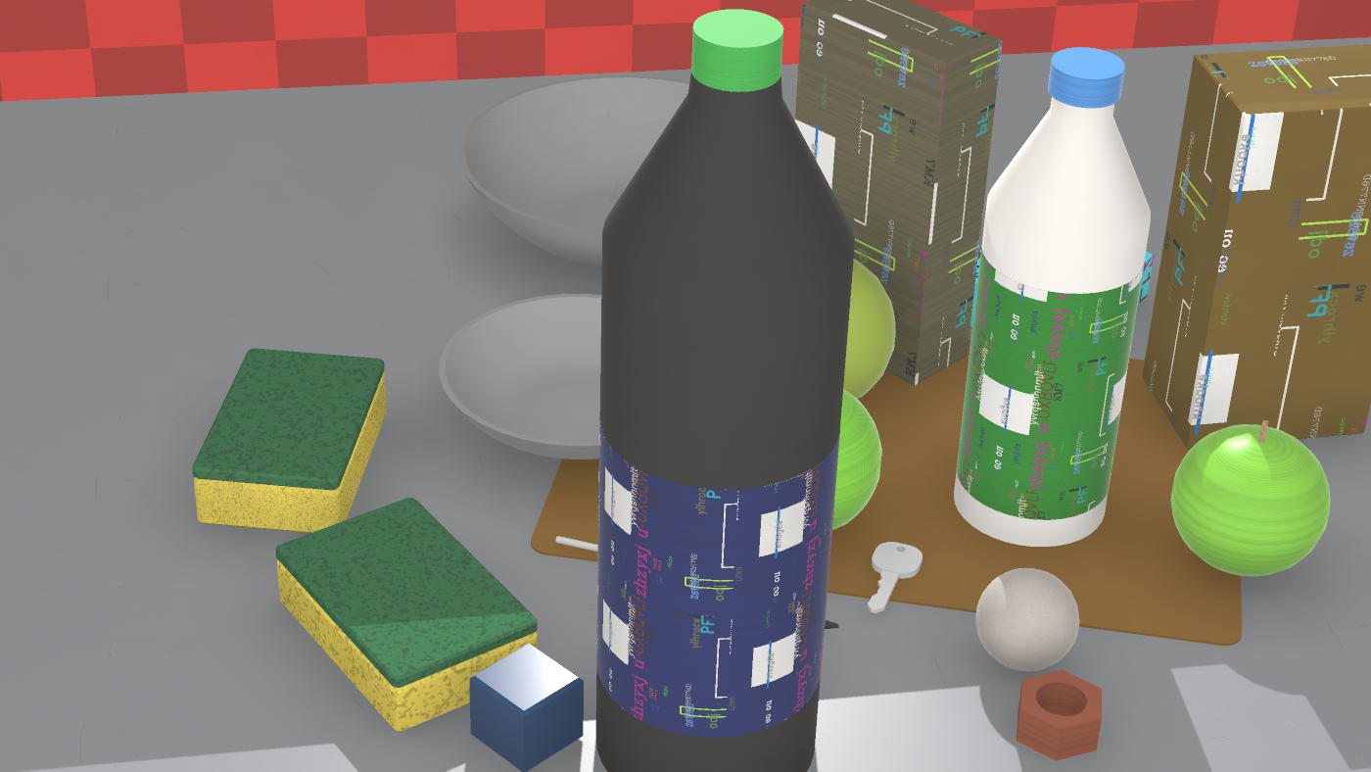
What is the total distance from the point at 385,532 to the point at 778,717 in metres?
0.208

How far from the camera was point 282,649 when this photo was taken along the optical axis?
100.2 cm

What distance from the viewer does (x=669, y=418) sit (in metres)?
0.831

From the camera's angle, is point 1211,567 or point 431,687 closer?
point 431,687

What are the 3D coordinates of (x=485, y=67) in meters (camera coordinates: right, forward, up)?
(-0.130, 1.560, 0.207)

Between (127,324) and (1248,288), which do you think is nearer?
(1248,288)

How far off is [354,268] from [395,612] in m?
0.329

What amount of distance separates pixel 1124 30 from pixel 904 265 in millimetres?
540

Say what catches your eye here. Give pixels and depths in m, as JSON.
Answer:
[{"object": "block", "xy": [526, 707], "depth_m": 0.928}]

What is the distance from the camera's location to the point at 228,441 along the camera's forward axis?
1.073 metres

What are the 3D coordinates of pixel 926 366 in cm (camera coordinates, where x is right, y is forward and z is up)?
(11.9, 118.2, 0.9)

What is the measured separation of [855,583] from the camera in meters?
1.049

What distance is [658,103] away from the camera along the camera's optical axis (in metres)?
1.353

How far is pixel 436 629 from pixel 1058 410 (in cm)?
28.3

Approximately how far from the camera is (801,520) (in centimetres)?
86.3

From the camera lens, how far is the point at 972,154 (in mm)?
1133

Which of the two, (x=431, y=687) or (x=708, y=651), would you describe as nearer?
(x=708, y=651)

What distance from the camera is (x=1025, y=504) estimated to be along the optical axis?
1063 mm
